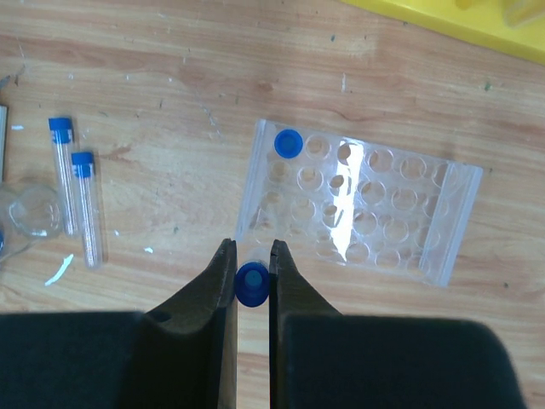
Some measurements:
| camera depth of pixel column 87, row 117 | 250 millimetres |
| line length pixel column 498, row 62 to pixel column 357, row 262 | 157 millimetres |
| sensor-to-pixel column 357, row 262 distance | 256 millimetres |
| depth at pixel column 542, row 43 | 213 millimetres |
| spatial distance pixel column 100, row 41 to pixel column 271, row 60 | 114 millimetres |
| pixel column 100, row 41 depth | 241 millimetres |
